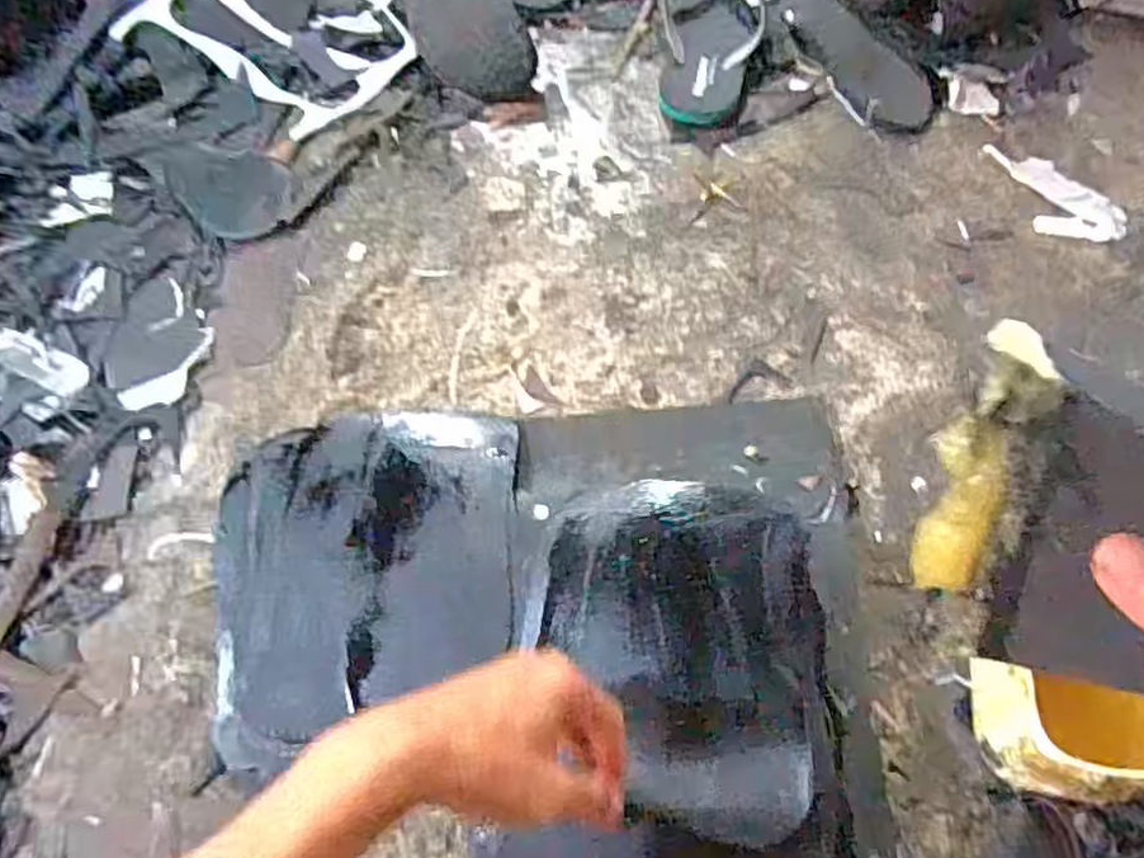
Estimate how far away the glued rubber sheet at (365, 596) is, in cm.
61.2
